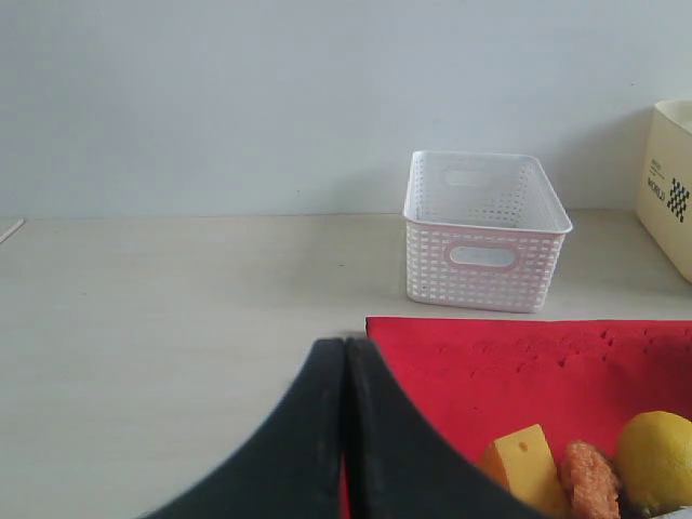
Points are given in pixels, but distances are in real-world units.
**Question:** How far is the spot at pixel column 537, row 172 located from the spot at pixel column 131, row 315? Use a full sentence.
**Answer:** The direct distance between the spot at pixel column 537, row 172 and the spot at pixel column 131, row 315 works out to 45.5 cm.

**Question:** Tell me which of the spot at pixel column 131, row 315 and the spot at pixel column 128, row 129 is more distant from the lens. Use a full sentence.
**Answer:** Between the spot at pixel column 131, row 315 and the spot at pixel column 128, row 129, the object deeper in the scene is the spot at pixel column 128, row 129.

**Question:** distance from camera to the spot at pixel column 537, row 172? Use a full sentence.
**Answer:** The distance between the lens and the spot at pixel column 537, row 172 is 60.3 cm.

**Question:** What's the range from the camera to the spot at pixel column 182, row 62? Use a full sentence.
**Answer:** The camera sees the spot at pixel column 182, row 62 at a depth of 62.6 cm.

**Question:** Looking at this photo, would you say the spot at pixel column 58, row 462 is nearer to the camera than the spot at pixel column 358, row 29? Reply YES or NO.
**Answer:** YES

